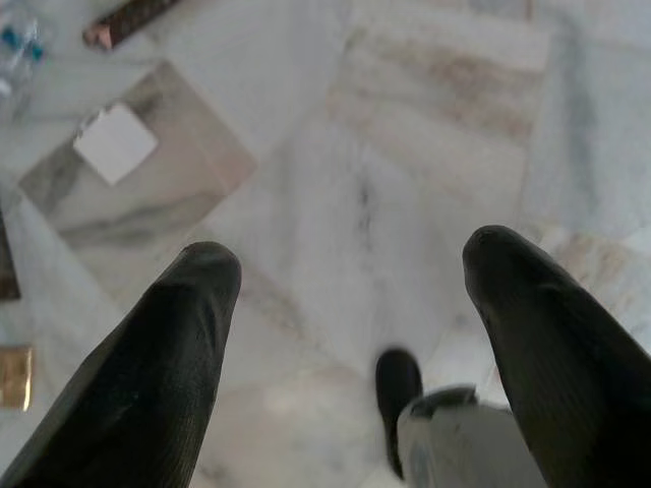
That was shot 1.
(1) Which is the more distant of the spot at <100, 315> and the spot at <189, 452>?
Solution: The spot at <100, 315> is the more distant one.
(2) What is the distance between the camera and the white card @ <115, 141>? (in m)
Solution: Looks like 0.667 m.
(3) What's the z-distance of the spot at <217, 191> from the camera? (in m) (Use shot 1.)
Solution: Estimated at 0.664 m.
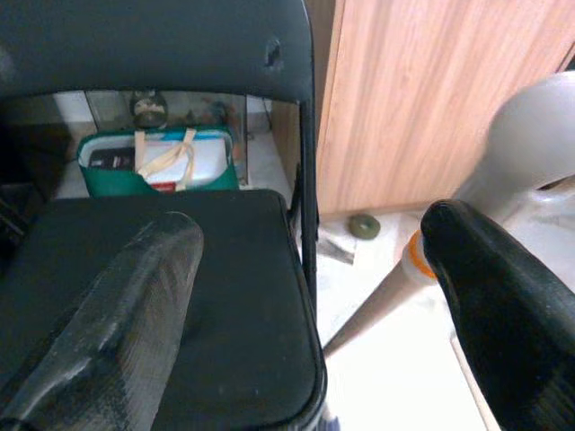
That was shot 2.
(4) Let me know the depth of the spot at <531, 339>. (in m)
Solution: Maybe 0.061 m.
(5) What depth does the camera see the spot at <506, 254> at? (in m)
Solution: It's about 0.073 m away.
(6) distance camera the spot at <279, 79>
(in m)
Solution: That's 0.444 m.
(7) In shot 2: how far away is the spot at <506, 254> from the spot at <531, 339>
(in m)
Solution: Somewhere around 0.018 m.
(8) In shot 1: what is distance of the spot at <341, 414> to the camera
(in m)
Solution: Estimated at 0.635 m.
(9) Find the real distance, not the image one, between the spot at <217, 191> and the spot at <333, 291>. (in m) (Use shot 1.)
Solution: Approximately 0.243 m.
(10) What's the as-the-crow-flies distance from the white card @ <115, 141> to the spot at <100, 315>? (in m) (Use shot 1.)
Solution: approx 0.278 m
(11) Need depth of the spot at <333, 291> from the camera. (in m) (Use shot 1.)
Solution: Roughly 0.648 m from the viewpoint.
